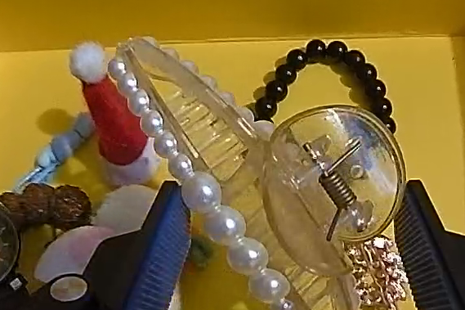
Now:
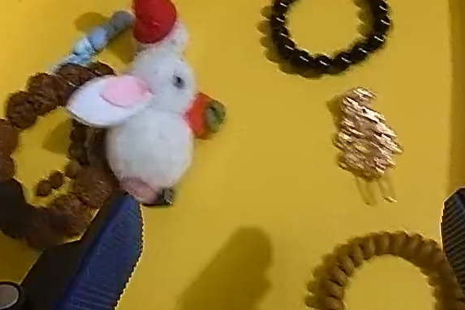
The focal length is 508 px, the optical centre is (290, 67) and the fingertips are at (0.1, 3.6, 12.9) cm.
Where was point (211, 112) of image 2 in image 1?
[196, 249]
